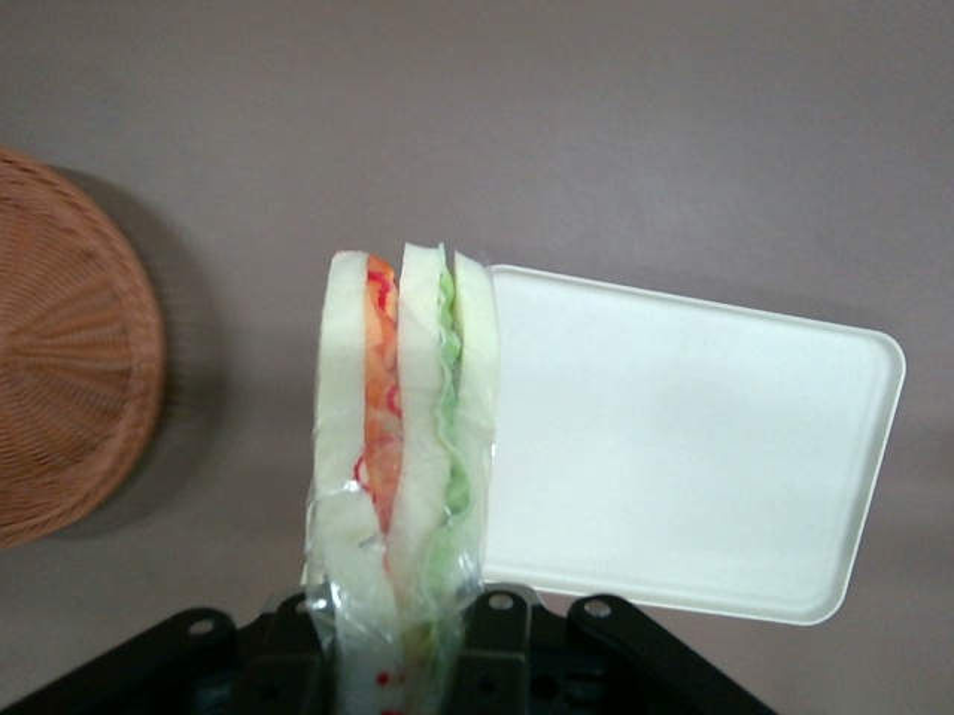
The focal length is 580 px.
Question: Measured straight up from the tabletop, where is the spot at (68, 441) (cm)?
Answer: 1.5

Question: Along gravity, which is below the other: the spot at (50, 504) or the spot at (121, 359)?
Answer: spot at (121, 359)

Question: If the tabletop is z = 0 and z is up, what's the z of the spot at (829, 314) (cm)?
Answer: 0.0

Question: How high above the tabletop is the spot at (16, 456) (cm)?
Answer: 1.6

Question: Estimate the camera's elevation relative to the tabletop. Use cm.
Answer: 46.7

